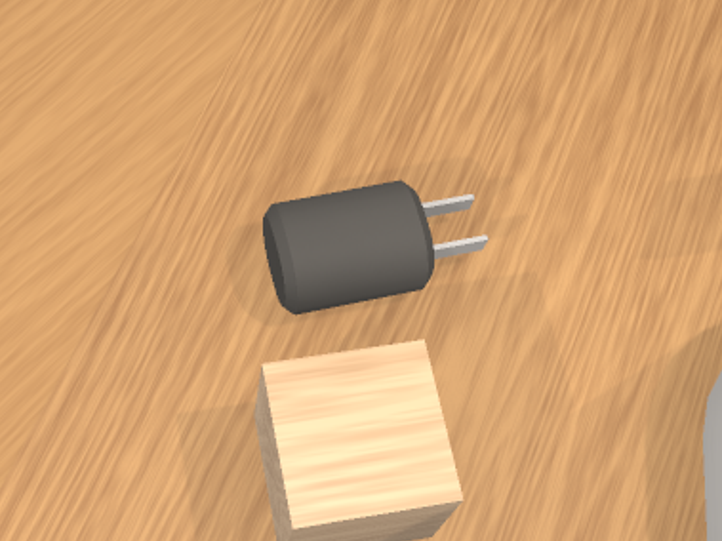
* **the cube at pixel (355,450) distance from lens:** 28 cm
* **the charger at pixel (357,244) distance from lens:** 31 cm
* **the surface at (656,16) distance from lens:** 39 cm
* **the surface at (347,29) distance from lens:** 37 cm
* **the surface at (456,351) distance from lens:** 33 cm
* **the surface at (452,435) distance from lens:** 32 cm
